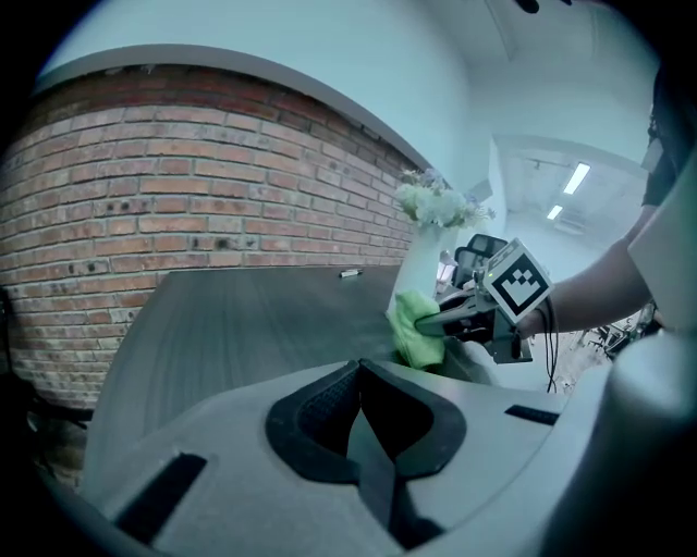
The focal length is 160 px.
I'd like the distance from the camera to the point at [435, 242]. Answer in mm. Return JSON. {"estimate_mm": 310}
Can you measure the point at [393, 306] to the point at [384, 326]? Answer in mm. Return JSON. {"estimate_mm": 51}
For the point at [357, 321] and the point at [267, 182], whose distance to the camera is larger? Return JSON. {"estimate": "point at [267, 182]"}
Which has the larger depth value, the point at [395, 153] or the point at [393, 306]? Return JSON. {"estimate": "point at [395, 153]"}
Farther one, the point at [313, 357] or the point at [384, 326]? Return JSON. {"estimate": "point at [384, 326]"}
